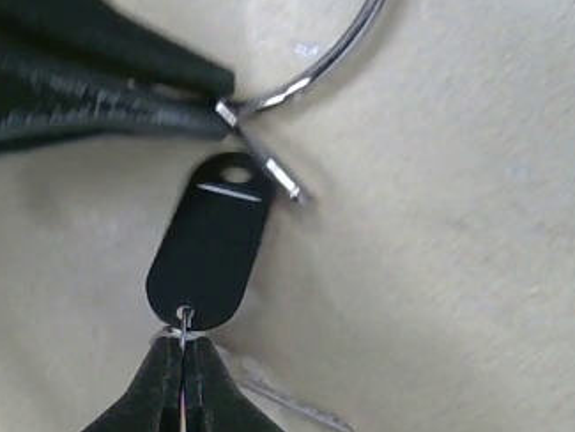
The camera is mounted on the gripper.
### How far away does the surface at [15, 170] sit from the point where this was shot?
19.3 centimetres

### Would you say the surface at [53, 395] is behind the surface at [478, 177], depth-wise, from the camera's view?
Yes

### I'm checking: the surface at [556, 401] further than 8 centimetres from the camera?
Yes

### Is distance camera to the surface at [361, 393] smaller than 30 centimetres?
Yes

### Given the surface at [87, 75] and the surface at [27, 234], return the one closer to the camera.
The surface at [87, 75]

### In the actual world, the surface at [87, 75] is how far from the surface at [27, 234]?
7.4 centimetres

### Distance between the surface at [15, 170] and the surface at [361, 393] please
11.4 centimetres

